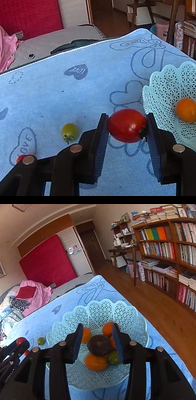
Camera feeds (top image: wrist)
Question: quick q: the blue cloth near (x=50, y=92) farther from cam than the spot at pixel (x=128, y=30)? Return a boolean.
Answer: false

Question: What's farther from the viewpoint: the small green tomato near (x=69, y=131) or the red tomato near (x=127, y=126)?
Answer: the small green tomato

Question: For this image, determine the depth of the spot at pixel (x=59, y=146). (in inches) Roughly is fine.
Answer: 10in

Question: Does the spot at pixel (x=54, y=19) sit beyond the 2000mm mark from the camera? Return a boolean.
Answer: true

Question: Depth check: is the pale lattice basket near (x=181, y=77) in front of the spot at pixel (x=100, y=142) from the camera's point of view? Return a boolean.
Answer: false

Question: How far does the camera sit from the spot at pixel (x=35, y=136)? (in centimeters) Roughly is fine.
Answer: 27cm

